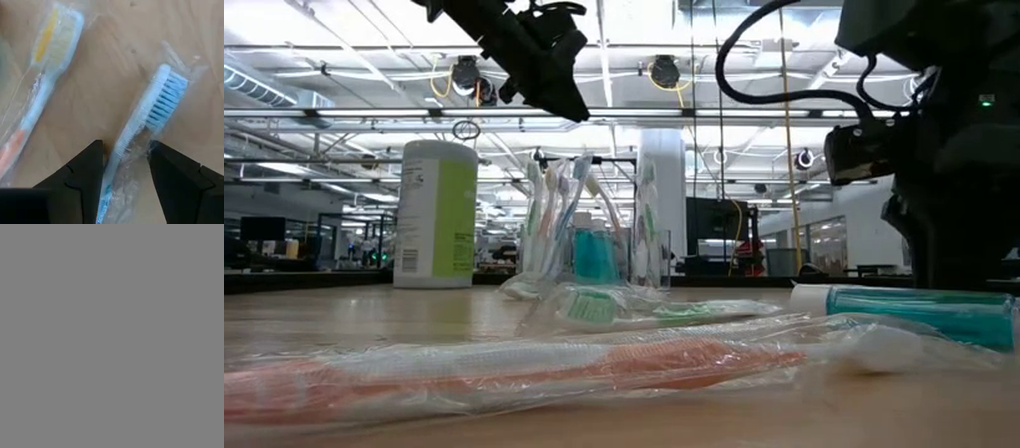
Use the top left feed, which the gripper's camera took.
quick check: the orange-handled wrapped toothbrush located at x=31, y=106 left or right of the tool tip Left
